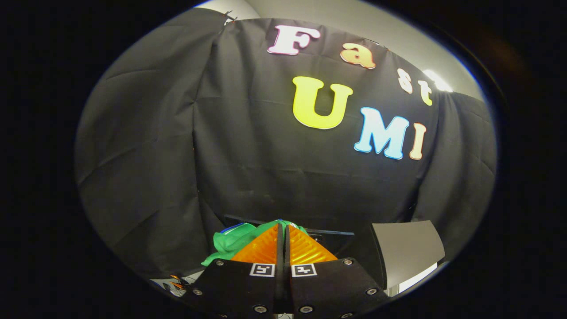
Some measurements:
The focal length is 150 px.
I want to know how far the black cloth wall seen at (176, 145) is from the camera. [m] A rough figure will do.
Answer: The black cloth wall seen at (176, 145) sits about 0.51 meters away.
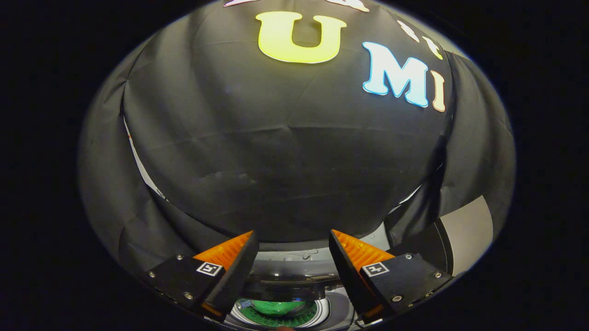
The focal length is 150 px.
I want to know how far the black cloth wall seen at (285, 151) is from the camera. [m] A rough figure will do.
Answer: The black cloth wall seen at (285, 151) sits about 0.54 meters away.
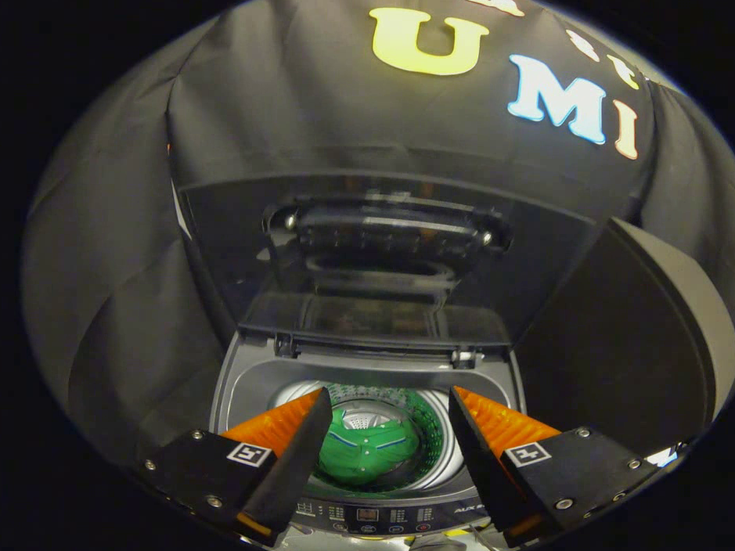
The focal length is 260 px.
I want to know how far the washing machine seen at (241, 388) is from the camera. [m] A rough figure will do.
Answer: The washing machine seen at (241, 388) sits about 0.28 meters away.
